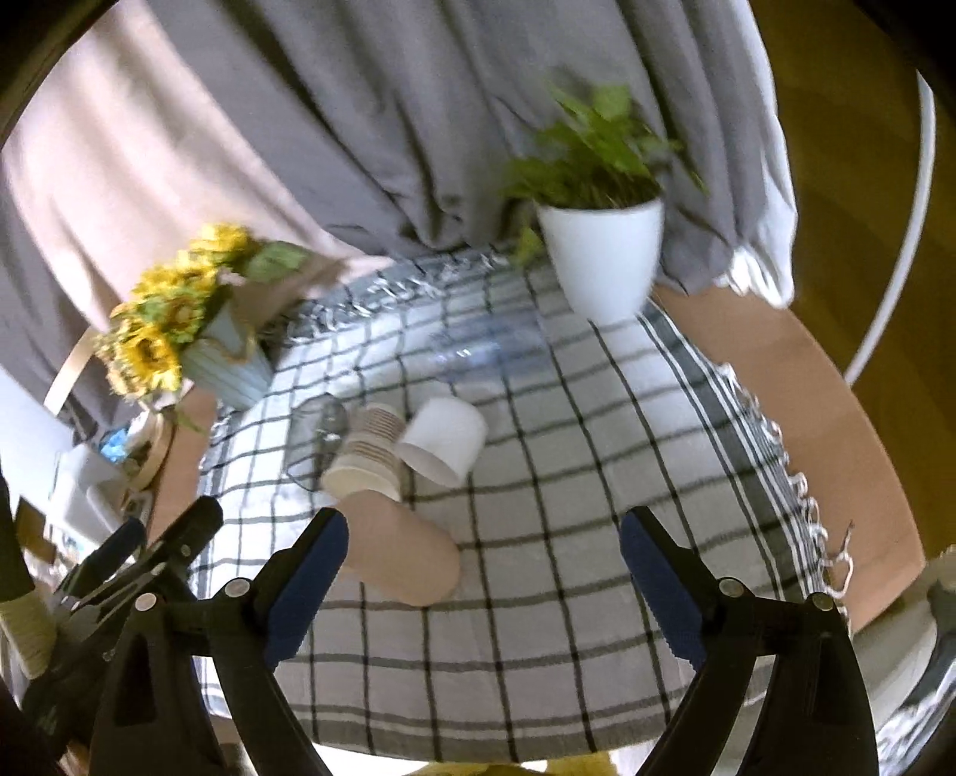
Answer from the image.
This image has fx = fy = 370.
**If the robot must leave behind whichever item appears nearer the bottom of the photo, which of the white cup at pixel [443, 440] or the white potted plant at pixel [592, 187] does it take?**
the white potted plant

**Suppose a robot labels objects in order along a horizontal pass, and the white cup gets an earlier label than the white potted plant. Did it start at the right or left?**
left

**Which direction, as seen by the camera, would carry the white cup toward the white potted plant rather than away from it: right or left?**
right

